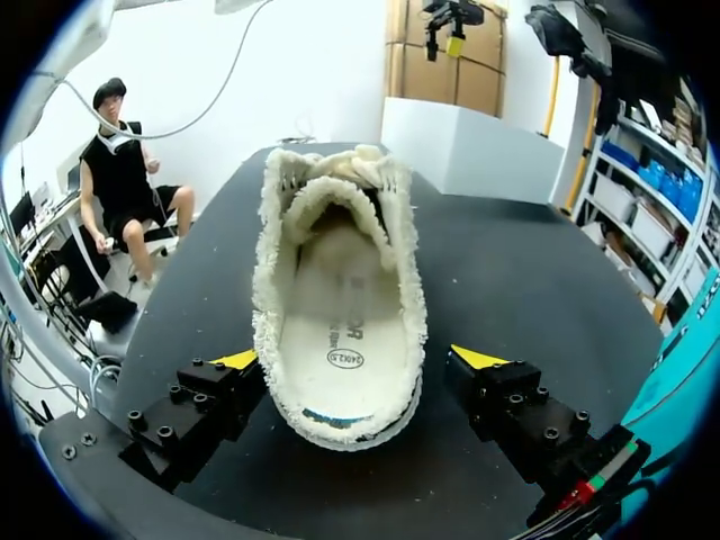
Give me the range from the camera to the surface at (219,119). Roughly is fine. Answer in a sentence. From the look of it, the surface at (219,119) is 1073 mm from the camera.
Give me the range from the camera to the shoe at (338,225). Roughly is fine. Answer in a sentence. From the look of it, the shoe at (338,225) is 144 mm from the camera.
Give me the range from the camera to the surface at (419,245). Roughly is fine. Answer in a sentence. From the look of it, the surface at (419,245) is 235 mm from the camera.
